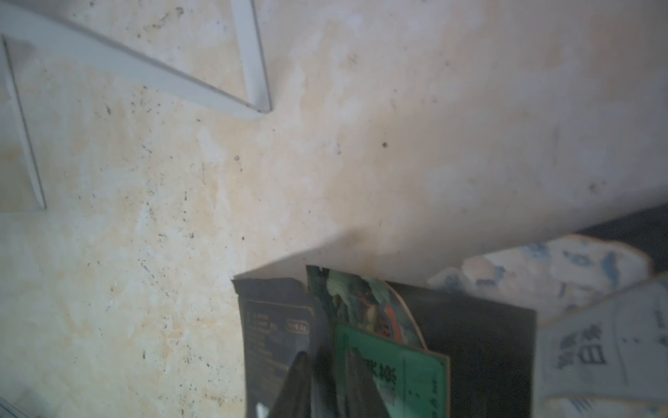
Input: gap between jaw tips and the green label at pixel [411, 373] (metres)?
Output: ~0.031 metres
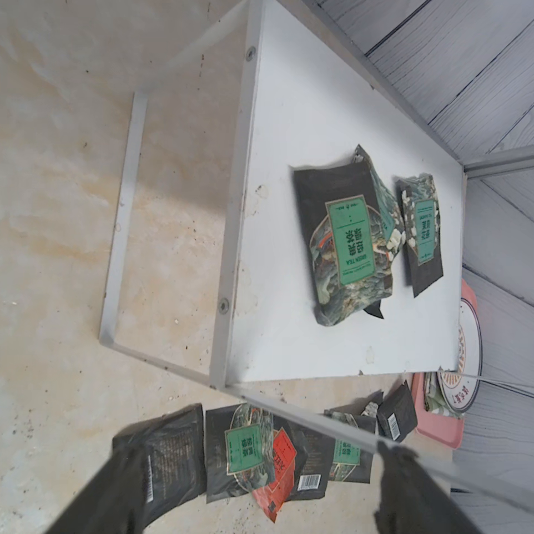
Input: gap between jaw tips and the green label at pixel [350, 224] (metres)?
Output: ~0.161 metres
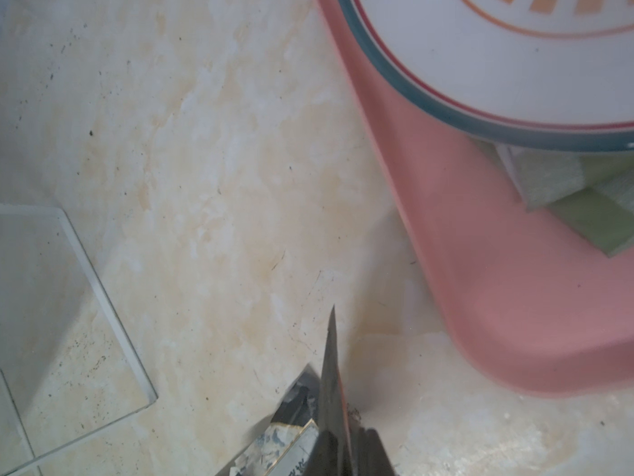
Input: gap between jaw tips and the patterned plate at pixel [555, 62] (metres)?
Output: ~0.126 metres
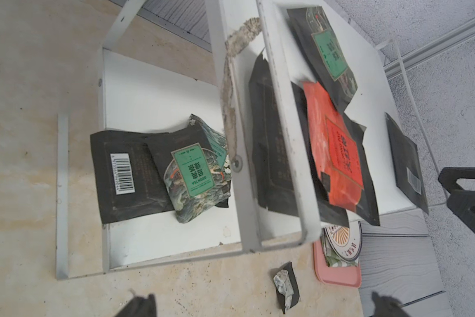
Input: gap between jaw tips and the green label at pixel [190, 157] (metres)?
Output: ~0.217 metres
